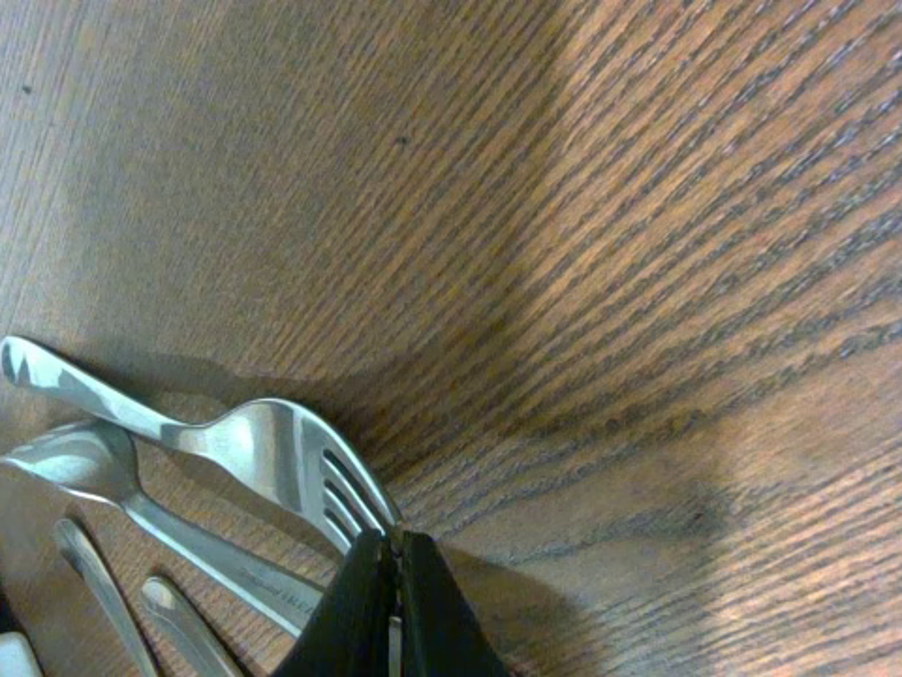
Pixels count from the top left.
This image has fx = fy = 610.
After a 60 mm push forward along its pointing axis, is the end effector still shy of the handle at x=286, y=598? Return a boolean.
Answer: false
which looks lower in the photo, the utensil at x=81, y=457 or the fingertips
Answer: the fingertips
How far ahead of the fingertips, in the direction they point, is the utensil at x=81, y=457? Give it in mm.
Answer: 69 mm
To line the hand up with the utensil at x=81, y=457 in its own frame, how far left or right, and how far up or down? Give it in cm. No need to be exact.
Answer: left by 9 cm and down by 3 cm
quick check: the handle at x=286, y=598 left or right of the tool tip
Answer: left
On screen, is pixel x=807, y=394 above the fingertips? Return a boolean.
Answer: true
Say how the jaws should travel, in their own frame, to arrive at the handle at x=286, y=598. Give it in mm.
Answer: left by 25 mm, down by 44 mm and forward by 32 mm
